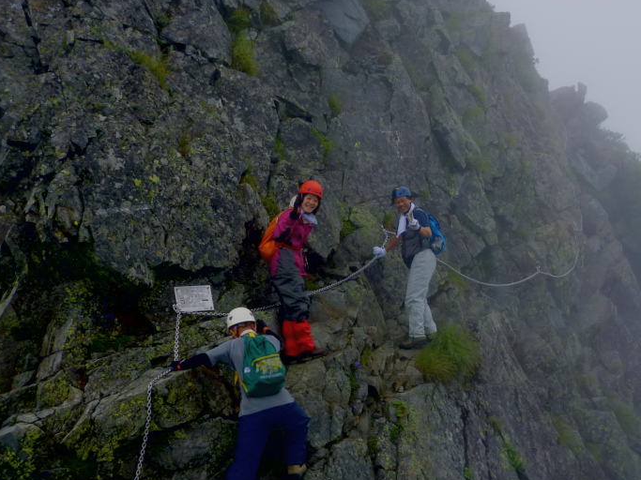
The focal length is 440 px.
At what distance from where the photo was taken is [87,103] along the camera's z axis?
821 cm

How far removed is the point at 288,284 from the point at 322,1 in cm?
1059

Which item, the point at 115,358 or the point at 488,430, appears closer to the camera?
the point at 115,358

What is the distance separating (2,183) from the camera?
800 cm

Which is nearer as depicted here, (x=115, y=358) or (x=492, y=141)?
(x=115, y=358)

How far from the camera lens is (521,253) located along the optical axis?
1584cm

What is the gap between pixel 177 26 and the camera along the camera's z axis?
10.0 metres

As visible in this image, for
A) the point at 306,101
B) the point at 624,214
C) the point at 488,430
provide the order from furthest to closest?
the point at 624,214
the point at 306,101
the point at 488,430

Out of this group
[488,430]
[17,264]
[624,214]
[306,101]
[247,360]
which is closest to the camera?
[247,360]

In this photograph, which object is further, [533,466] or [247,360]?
[533,466]

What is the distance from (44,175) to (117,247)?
1.73 m

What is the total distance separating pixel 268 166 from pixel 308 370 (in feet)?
15.3

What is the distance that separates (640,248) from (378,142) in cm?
1826

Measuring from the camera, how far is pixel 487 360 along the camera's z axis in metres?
10.1

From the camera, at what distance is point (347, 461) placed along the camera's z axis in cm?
682

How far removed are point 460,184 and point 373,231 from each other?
5.09m

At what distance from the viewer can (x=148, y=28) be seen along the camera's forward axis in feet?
31.5

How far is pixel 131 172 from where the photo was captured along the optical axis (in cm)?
796

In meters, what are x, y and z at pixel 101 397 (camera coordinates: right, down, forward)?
(-3.14, 2.31, 6.59)

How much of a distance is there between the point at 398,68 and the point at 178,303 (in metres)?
10.8

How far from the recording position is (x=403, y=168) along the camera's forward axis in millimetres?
13497

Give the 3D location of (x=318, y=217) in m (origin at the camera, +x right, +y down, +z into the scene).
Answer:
(-0.01, -0.50, 10.19)

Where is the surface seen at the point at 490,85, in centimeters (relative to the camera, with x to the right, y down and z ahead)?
(763, -687, 1922)
